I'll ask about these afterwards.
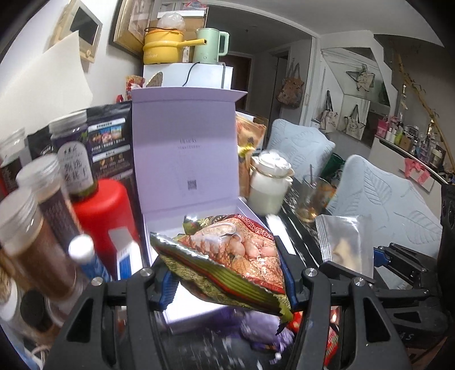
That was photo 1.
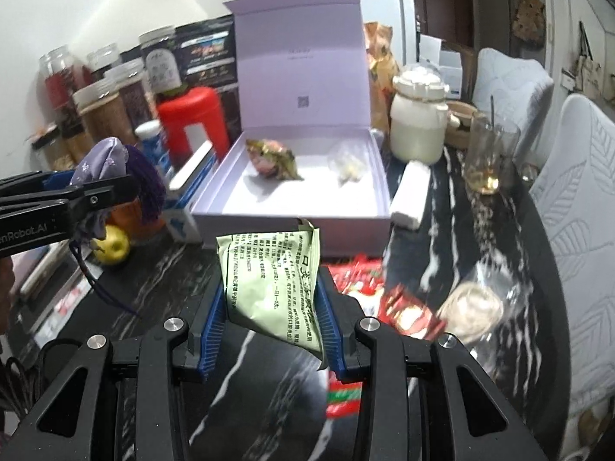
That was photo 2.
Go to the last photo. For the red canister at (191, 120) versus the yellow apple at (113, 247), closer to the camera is the yellow apple.
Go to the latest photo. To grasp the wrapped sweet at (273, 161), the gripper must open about three inches.
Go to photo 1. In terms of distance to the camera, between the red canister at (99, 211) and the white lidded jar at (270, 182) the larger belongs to the white lidded jar.
